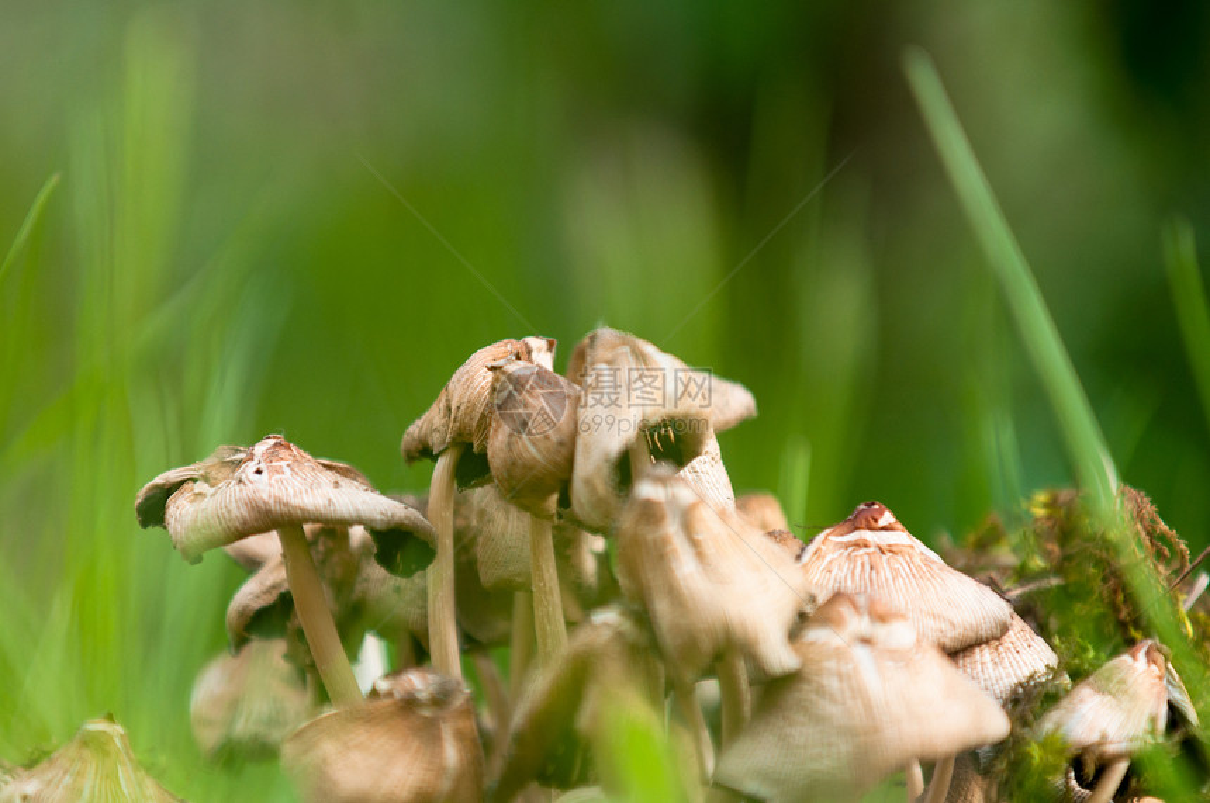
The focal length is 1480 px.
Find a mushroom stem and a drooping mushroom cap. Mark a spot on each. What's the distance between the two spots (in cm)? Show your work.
Mushroom stem: pixel (445, 567), depth ~ 17.6 cm
Drooping mushroom cap: pixel (265, 497), depth ~ 15.5 cm
Gap in the image plane ~ 1.9 cm
Depth gap = 17.6 - 15.5 = 2.1 cm
Distance = sqrt(gap in the image plane**2 + depth gap**2) = sqrt(1.9**2 + 2.1**2) = 2.8 cm
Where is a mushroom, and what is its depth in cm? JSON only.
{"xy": [459, 470], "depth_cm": 17.9}
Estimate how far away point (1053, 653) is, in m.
0.166
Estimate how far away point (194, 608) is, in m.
0.196
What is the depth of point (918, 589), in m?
0.158
